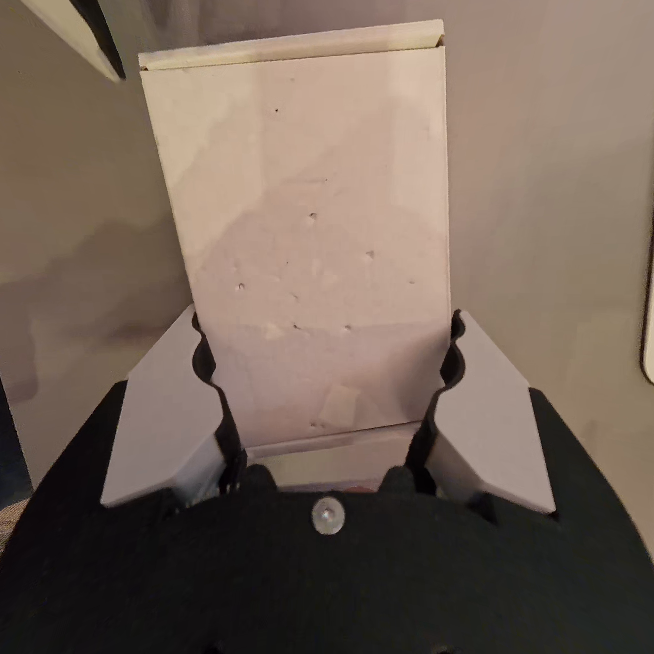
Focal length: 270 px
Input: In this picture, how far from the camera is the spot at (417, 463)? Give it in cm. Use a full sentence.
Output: From where the picture was taken, the spot at (417, 463) is about 13.3 centimeters away.
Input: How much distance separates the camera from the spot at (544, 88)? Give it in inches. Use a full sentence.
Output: From the lens, the spot at (544, 88) is about 6.1 inches away.
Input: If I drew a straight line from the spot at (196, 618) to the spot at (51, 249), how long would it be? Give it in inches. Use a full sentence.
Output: The straight-line distance between the spot at (196, 618) and the spot at (51, 249) is 8.0 inches.
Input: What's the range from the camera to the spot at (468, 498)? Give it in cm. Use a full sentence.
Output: The spot at (468, 498) lies at roughly 6.2 centimeters from the camera.
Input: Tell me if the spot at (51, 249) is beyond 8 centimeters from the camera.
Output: yes
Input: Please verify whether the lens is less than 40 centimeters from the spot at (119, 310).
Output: yes
